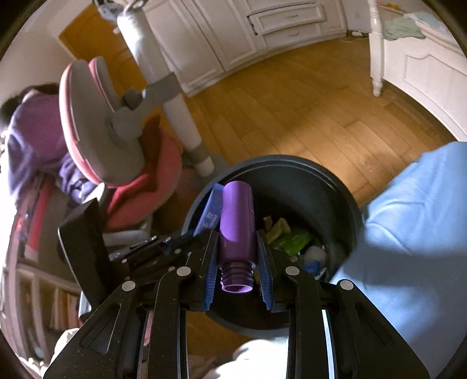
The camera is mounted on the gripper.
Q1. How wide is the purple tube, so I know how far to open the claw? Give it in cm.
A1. approximately 2.3 cm

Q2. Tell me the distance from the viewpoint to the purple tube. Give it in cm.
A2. approximately 10.4 cm

